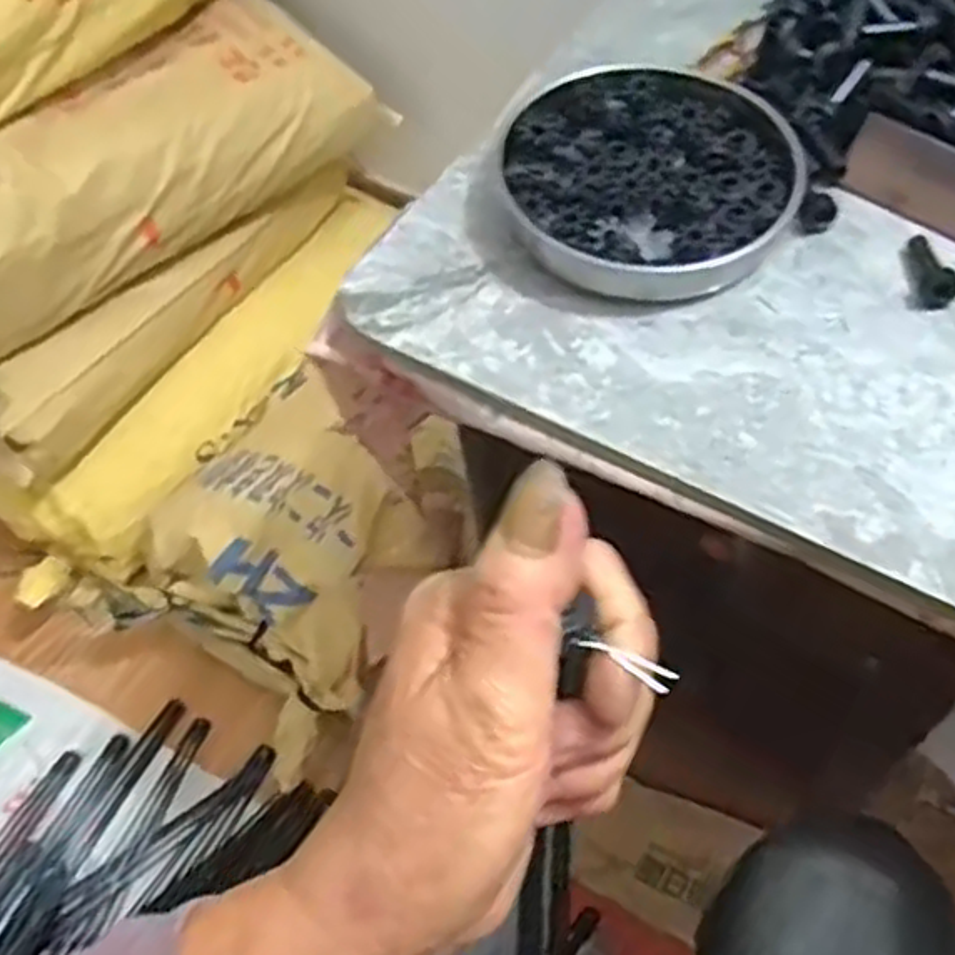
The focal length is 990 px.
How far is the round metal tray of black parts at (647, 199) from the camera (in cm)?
46.8
